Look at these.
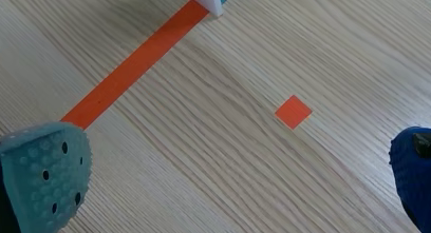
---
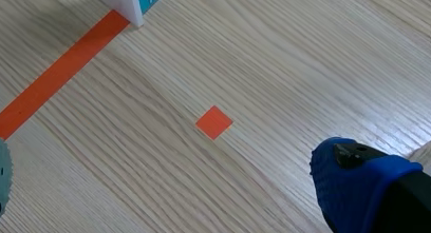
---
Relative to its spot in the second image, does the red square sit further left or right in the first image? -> right
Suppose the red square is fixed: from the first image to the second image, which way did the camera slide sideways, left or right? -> right
